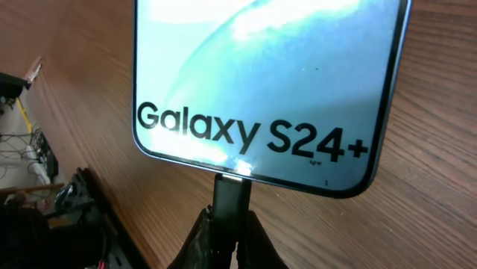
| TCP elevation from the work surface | 0.19 meters |
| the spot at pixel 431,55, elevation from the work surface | 0.00 meters |
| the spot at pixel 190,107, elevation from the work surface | 0.22 meters |
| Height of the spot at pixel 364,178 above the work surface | 0.20 meters |
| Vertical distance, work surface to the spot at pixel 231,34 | 0.22 meters |
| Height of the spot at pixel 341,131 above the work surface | 0.21 meters |
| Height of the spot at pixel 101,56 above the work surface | 0.00 meters |
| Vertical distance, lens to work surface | 0.27 meters |
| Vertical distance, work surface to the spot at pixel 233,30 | 0.22 meters |
